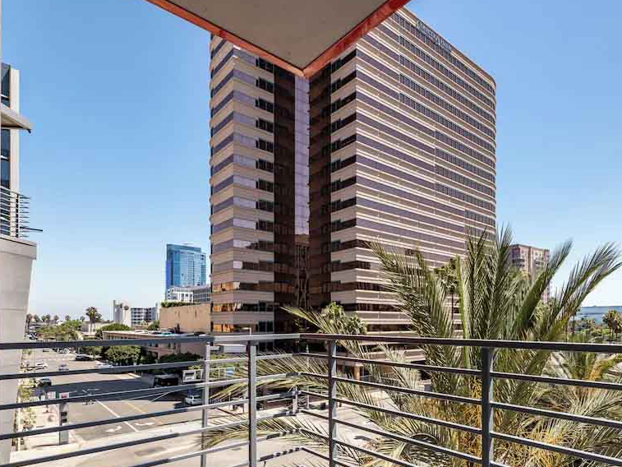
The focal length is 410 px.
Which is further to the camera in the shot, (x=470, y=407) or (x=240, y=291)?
(x=240, y=291)

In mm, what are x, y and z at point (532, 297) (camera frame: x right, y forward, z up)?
(1761, 3181, -506)

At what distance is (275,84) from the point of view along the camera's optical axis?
4023cm

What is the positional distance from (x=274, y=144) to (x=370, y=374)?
37684 mm

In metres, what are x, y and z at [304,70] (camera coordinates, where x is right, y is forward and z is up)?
(-0.06, 3.62, 1.44)

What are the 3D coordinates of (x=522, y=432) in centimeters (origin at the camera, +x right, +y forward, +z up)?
(156, 294, -147)

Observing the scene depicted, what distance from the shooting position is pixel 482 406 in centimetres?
180

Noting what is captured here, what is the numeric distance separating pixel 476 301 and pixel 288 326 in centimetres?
3674

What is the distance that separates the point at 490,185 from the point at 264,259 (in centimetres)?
3048

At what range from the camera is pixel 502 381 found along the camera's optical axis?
3125 mm

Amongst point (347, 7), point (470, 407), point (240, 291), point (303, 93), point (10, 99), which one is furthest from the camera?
point (303, 93)

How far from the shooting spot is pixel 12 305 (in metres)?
5.58

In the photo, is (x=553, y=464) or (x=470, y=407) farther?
(x=470, y=407)

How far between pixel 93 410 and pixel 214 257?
1511 cm

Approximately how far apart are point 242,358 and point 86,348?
3.20 ft

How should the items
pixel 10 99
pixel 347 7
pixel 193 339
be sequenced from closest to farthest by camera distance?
pixel 193 339 → pixel 347 7 → pixel 10 99

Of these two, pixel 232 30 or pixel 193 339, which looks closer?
pixel 193 339

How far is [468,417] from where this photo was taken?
3174mm

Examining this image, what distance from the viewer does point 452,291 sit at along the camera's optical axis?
5858 mm

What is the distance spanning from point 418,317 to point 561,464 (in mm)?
1435

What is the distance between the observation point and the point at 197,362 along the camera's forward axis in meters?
2.25

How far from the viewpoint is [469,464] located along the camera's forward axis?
299 cm

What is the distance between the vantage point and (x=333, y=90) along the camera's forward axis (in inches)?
1537
